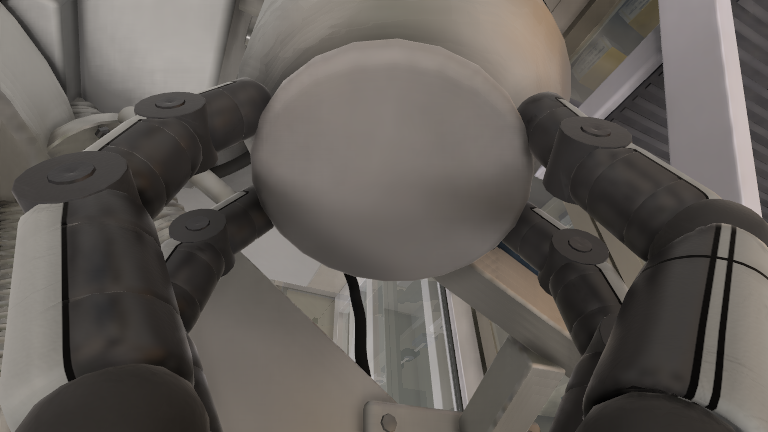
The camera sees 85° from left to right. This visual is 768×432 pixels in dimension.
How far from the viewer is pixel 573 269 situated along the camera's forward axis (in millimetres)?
117

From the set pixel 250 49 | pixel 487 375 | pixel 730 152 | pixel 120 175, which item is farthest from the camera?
pixel 730 152

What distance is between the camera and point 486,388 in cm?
18.8

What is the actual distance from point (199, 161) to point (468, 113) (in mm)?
68

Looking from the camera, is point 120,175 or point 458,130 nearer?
point 120,175

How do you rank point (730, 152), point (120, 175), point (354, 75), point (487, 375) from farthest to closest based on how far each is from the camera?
point (730, 152) → point (487, 375) → point (354, 75) → point (120, 175)

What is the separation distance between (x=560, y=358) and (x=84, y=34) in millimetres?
287

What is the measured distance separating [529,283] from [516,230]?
1.91 inches

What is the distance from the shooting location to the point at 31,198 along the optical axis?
68 millimetres

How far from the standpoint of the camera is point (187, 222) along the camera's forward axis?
124 millimetres

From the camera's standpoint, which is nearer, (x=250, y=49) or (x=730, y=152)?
(x=250, y=49)

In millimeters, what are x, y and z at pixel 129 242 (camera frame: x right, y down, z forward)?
(-38, 4, 63)

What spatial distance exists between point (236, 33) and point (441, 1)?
20.5 centimetres

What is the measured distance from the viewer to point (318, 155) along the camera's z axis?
12.0 centimetres

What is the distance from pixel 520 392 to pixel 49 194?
0.558 feet

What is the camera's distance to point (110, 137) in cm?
8.7

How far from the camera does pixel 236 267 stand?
8.00 inches

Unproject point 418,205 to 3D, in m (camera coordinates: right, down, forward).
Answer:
(0.011, -0.003, 0.130)

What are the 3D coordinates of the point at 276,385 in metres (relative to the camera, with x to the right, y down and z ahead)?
(-0.045, 0.071, 0.178)

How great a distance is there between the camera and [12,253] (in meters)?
0.213

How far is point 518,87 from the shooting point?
0.452 ft

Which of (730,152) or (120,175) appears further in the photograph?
(730,152)

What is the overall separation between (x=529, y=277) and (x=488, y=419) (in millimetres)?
64
